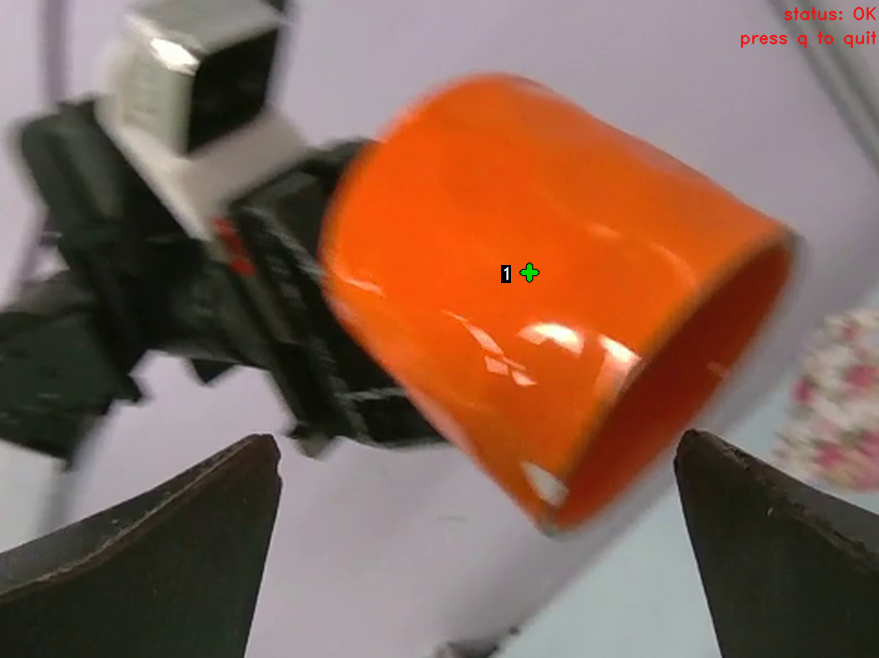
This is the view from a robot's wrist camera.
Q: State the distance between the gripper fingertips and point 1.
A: 3.8 cm
